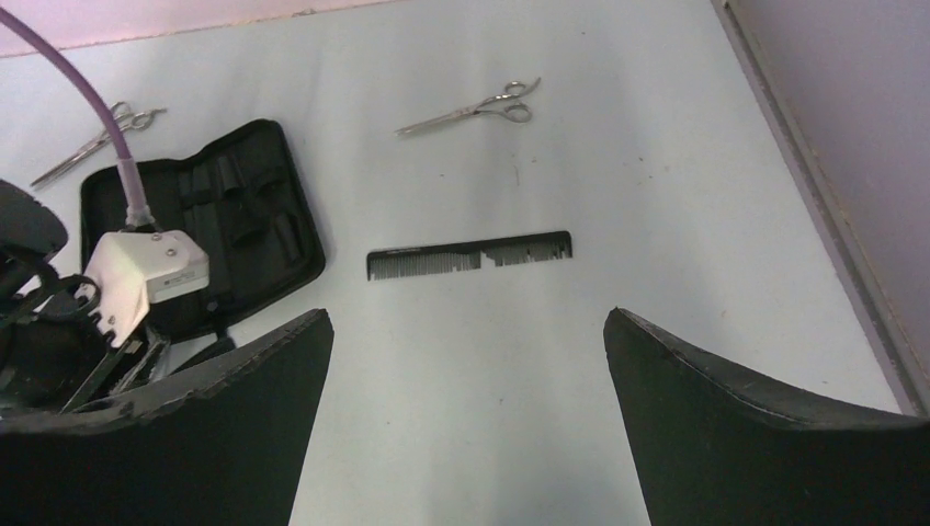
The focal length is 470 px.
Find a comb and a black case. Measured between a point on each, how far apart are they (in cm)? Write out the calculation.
Comb: pixel (392, 263), depth ≈ 42.5 cm
Black case: pixel (227, 197), depth ≈ 47.9 cm
Gap in the image plane ≈ 18.9 cm
Depth gap = 47.9 − 42.5 = 5.4 cm
Straight-line distance = √(gap in the image plane² + depth gap²) = √(18.9² + 5.4²) = 19.7 cm
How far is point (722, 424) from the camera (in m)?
0.082
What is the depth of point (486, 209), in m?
0.441
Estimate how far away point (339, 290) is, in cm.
41.9
